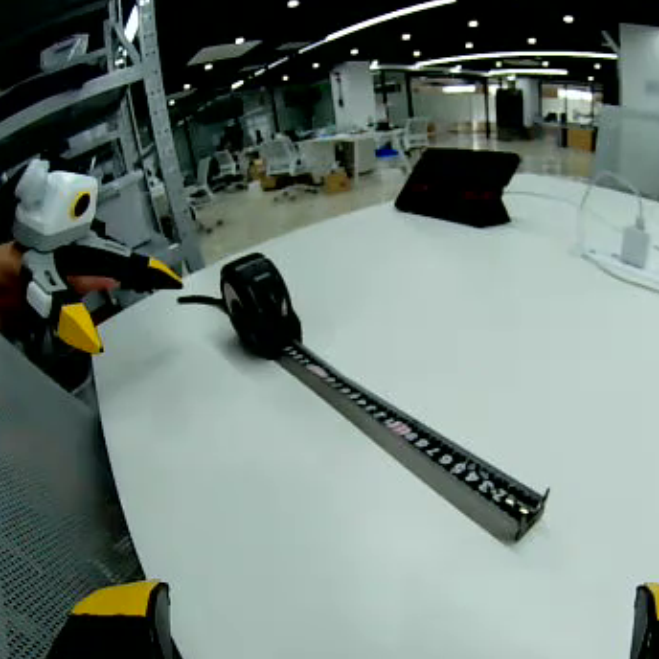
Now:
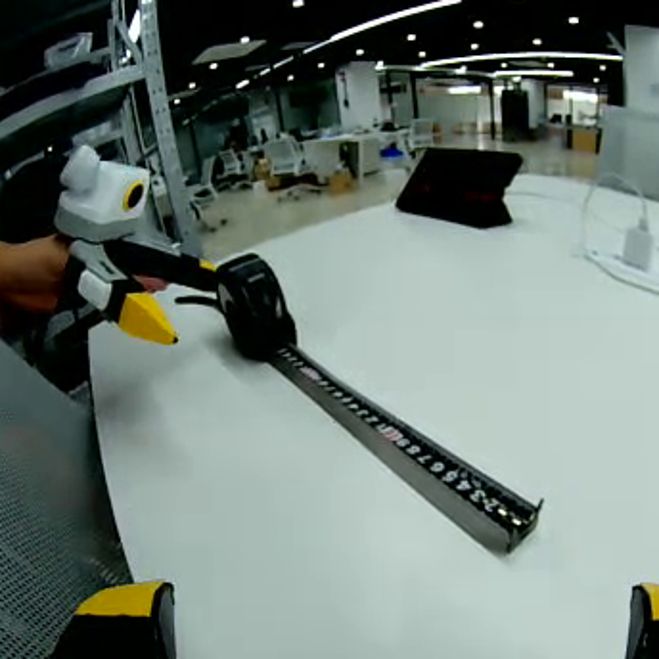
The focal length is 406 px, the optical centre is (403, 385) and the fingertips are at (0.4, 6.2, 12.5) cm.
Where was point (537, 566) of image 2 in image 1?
[544, 554]
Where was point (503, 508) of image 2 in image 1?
[511, 497]
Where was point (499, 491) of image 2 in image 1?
[506, 482]
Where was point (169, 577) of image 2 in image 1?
[166, 576]
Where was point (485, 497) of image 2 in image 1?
[493, 487]
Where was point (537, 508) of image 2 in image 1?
[543, 497]
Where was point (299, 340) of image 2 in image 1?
[304, 337]
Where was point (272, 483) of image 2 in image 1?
[282, 478]
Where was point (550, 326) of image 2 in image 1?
[550, 323]
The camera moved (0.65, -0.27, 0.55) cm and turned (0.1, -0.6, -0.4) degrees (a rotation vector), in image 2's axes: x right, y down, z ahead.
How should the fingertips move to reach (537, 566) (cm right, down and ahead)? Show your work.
In image 1: (544, 554)
Lens distortion: noticeable, but triangulation still works here
Corrected for the turn = (544, 554) rotated by (-0.1, 0.6, 0.4) degrees = (548, 556)
Shift in x = 548 − 537 = 11 px
Pixels from centre = 548 − 403 = 145 px
Depth = (focal length × move right − pixels from centre × move ahead) / shift = (406 × 0.65 − 145 × 0.55) / 11 = (263.9 − 79.75) / 11 = 184.15 / 11 = 16.7 cm
Right of the camera ≈ 6.2 cm
Down from the camera ≈ 8.3 cm
From the fingertips = (right, down, depth) − fingertips = (6.2, 8.3, 16.7) − (0.4, 6.2, 12.5) = (5.8, 2.1, 4.2) cm
Would the fingertips close on that exact spot? no
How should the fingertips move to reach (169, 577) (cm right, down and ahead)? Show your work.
In image 1: (166, 576)
Lens distortion: too large to triangulate
Estimated depth ≈ 17.2 cm
Right of the camera ≈ -12.5 cm
Down from the camera ≈ 10.2 cm
From the fingertips = (right, down, depth) − fingertips = (-12.5, 10.2, 17.2) − (0.4, 6.2, 12.5) = (-12.9, 4.0, 4.7) cm
Would the fingertips close on that exact spot? no
